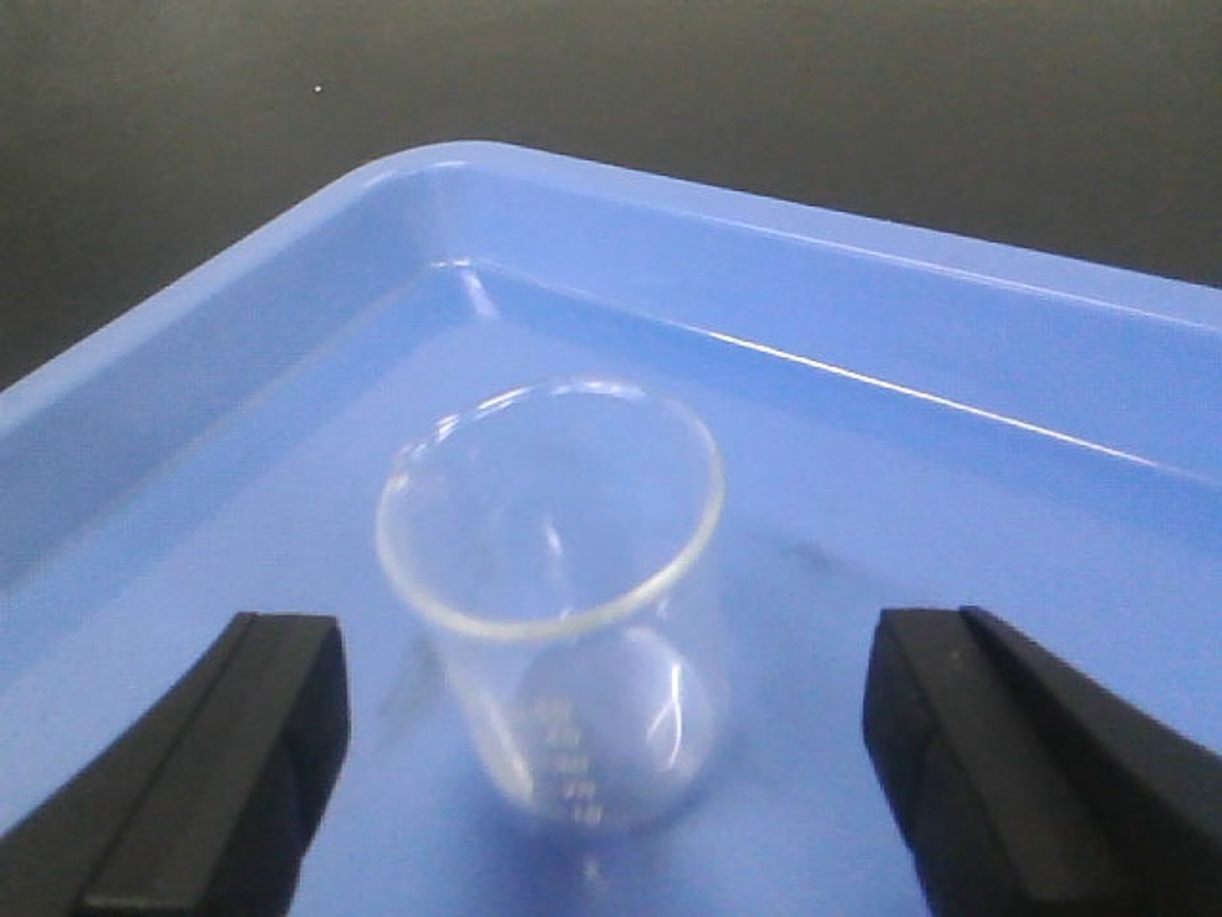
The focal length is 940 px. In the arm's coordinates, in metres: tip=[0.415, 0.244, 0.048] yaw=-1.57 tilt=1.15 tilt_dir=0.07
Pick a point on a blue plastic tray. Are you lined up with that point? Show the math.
Blue plastic tray: pixel (957, 421)
Going straight down, the gripper lands at: (658, 838)
Offset right in the picture ≈ 0.071 m
Offset up in the picture ≈ 0.087 m
Picture right, in the arm's axes = (cos(yaw), sin(yaw)) = (cos(-1.57), sin(-1.57)) = (0.001, -1.000)
Picture up, in the arm's axes = (-sin(yaw), cos(yaw)) = (1.000, 0.001)
Move = offset right · picture right + offset up · picture up = 0.071 · (0.001, -1.000) + 0.087 · (1.000, 0.001) = (0.087, -0.071) m
New position = tip + move = (0.415, 0.244) + (0.087, -0.071) = (0.502, 0.173) m
Distance to move = √(0.087² + (-0.071)²) = 0.112 m
Lined up (within 0.02 m)? 0.112 ≥ 0.02, so no
